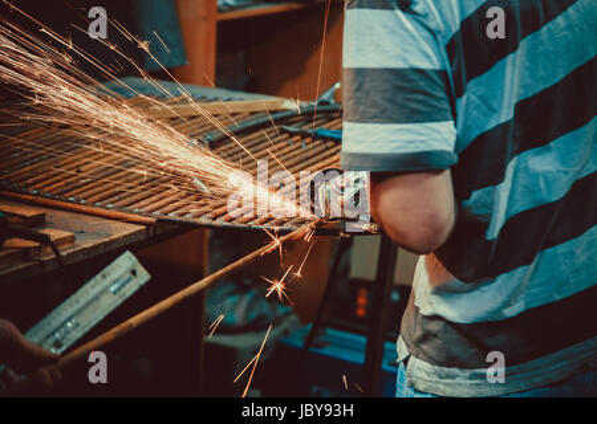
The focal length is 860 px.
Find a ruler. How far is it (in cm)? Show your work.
Position in the image: (89, 305)
Edge pixels: (39, 345), (139, 264)
Size in pixels = √((139 − 39)² + (345 − 264)²) = 129 px
Real size ≈ 18.0 cm
Distance from the camera = focal length × real size / size in pixels = 860 × 18.0 / 129 = 120.0 cm
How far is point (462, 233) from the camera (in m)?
0.93
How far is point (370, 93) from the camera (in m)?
0.84
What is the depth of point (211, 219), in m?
1.13
